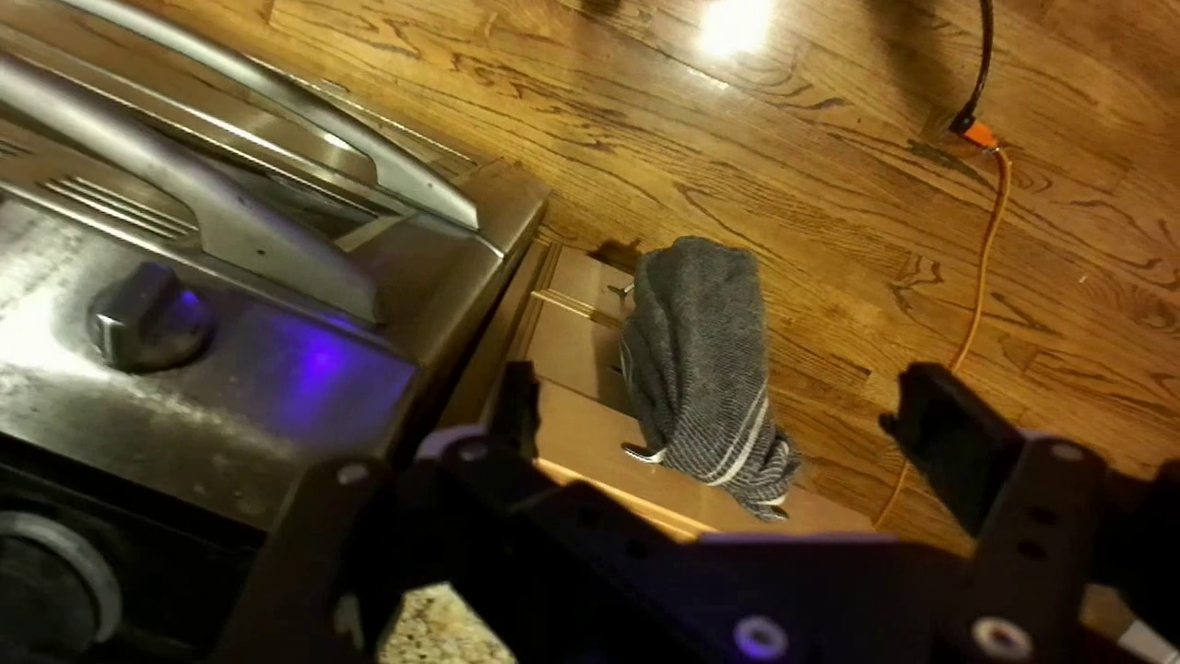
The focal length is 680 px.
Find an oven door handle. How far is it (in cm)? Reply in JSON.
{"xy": [120, 139], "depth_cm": 35.7}
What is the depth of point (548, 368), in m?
0.63
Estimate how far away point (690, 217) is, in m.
1.22
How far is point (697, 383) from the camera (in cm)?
50.2
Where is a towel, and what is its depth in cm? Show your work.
Position in the image: (697, 342)
Edges: (630, 400), (768, 369)
Apparent size = √((768 - 630)² + (400 - 369)²) = 141 px
Real size ≈ 11.4 cm
Depth = focal length × real size / apparent size = 680 × 11.4 / 141 = 55.0 cm
